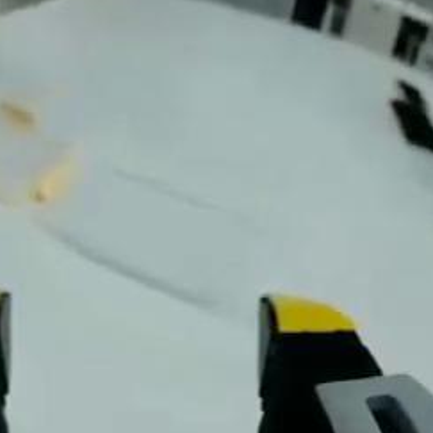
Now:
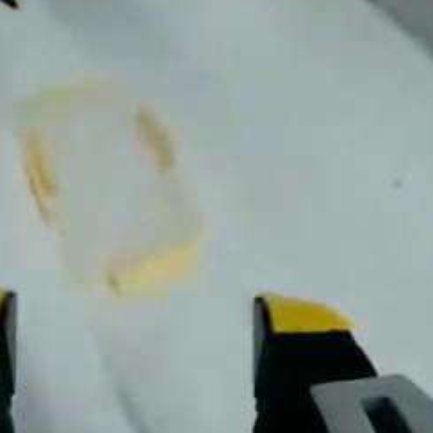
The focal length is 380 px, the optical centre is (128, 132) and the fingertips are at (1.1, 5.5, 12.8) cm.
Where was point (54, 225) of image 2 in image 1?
out of view
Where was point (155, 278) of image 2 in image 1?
[60, 185]
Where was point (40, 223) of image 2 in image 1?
out of view
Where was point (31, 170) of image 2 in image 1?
out of view
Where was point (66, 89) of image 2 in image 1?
out of view
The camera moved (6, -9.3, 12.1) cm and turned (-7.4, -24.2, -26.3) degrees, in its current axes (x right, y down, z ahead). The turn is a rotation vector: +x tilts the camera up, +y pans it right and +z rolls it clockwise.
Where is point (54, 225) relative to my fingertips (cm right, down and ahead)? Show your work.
In image 1: out of view, so can't triangulate
Depth ~ 25.9 cm
Right of the camera ~ -5.2 cm
Down from the camera ~ 6.6 cm
From the fingertips = (right, down, depth) - fingertips = (-5.2, 6.6, 25.9) - (1.1, 5.5, 12.8) = (-6.3, 1.1, 13.1) cm
Between the fingers? no
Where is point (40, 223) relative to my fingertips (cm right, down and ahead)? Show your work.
In image 1: out of view, so can't triangulate
Depth ~ 25.8 cm
Right of the camera ~ -6.2 cm
Down from the camera ~ 6.5 cm
From the fingertips = (right, down, depth) - fingertips = (-6.2, 6.5, 25.8) - (1.1, 5.5, 12.8) = (-7.3, 1.0, 13.0) cm
Between the fingers? no
